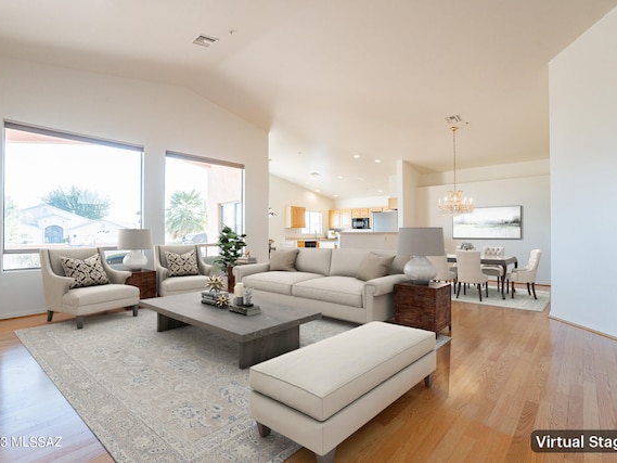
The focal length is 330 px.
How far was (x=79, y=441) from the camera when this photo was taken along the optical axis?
1793mm

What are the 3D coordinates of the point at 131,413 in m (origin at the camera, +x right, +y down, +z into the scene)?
(-1.08, 1.11, 2.03)

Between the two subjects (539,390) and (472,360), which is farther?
(472,360)

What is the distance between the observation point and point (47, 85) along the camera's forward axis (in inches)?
186

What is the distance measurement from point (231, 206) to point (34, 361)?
476 cm

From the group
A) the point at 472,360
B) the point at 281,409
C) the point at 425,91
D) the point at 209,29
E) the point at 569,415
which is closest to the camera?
the point at 281,409

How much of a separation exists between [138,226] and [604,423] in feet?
20.5

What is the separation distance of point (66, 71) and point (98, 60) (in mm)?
553

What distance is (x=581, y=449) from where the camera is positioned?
5.48 feet

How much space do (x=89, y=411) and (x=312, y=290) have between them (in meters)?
2.45

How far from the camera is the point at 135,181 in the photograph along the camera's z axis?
5824mm

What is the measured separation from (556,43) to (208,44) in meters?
4.44

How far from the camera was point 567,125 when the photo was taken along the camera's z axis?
4.02 metres

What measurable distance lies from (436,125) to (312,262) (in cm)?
355

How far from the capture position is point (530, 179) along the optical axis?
7.16 m

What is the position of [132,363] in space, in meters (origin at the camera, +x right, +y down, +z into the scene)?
(-1.48, 1.12, 2.80)

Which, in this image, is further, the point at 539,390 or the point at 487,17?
the point at 487,17

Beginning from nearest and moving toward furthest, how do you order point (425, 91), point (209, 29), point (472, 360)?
point (472, 360), point (209, 29), point (425, 91)

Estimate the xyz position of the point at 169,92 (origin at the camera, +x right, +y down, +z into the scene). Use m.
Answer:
(-2.53, -2.54, 6.05)

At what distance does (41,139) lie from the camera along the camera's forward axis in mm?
4883

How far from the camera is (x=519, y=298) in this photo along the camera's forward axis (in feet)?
17.8

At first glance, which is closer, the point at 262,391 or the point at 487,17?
the point at 262,391

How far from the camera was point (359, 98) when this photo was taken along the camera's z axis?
5489 mm
